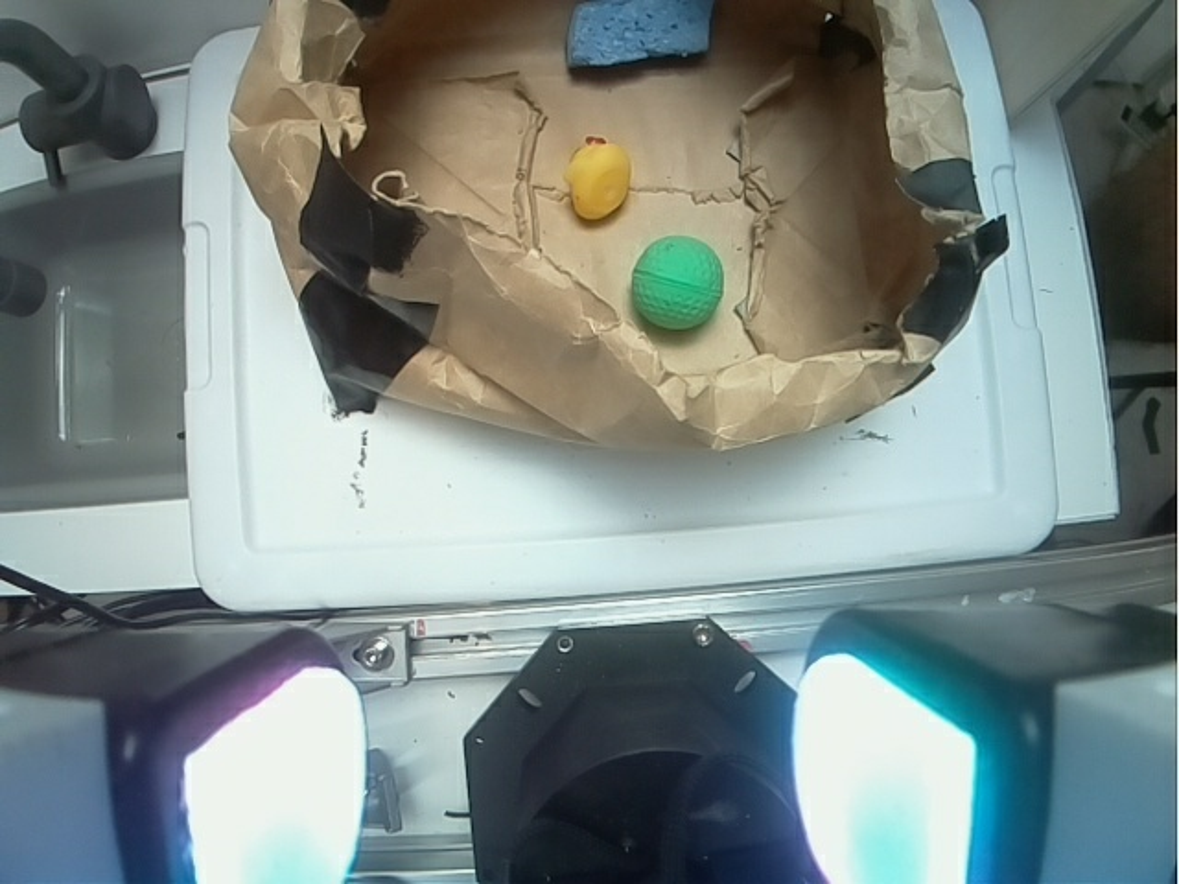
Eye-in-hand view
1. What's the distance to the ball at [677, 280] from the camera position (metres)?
0.262 metres
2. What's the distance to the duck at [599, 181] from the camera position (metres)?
0.275 metres
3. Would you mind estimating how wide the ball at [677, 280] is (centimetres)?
3.9 centimetres
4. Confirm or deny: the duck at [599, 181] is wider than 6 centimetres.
no
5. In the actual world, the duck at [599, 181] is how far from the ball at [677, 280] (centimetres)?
6.1 centimetres
